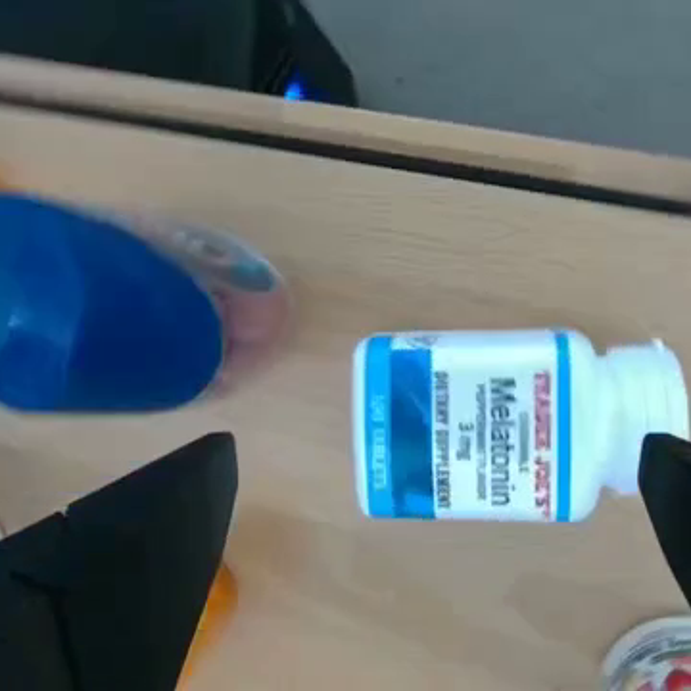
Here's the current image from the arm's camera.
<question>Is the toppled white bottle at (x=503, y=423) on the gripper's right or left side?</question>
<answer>It's right for the toppled white bottle at (x=503, y=423).</answer>
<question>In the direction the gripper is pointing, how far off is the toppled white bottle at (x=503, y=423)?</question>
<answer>Around 4.5 cm to go.</answer>
